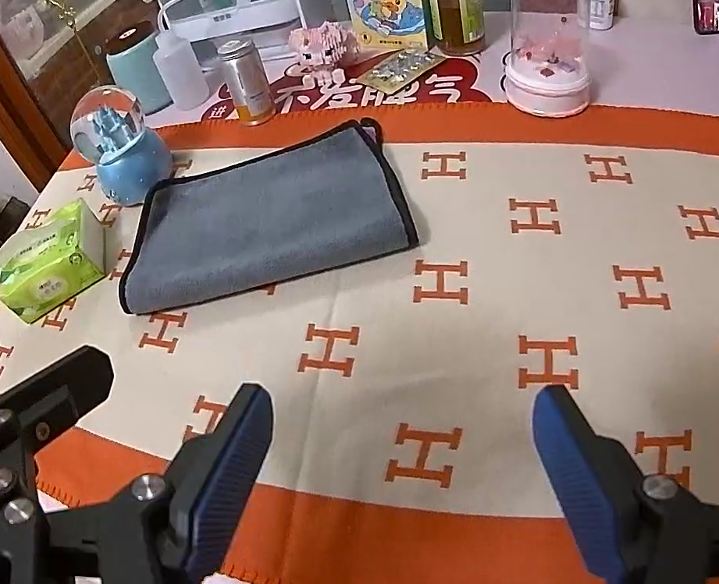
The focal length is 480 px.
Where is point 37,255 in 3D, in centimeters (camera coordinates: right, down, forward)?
(-37.4, -3.6, 46.0)

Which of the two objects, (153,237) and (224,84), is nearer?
(153,237)

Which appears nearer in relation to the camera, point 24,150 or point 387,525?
point 387,525

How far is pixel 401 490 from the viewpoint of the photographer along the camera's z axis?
0.31 metres

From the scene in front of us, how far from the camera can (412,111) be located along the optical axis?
55.1cm

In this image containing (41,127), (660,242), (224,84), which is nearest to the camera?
(660,242)

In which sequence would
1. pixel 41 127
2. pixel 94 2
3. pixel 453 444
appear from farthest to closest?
1. pixel 41 127
2. pixel 94 2
3. pixel 453 444

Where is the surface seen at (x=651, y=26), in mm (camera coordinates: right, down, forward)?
(480, -442, 594)

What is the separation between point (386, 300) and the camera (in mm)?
406

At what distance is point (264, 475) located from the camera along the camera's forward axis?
340 millimetres

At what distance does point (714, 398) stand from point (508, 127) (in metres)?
0.36

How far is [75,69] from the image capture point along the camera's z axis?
1.30 m

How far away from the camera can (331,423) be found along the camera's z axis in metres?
0.35

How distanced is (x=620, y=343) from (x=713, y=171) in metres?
0.26

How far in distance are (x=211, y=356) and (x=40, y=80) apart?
132.2 centimetres

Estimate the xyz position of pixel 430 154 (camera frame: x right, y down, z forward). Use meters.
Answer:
(0.076, -0.149, 0.499)

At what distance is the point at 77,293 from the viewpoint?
49.9 cm

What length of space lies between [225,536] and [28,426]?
0.203 ft

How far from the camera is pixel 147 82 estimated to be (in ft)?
2.16

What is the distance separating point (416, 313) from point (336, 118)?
0.31m

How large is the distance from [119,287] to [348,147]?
286mm

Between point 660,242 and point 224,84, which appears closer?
point 660,242

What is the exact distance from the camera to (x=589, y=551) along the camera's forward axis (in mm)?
78
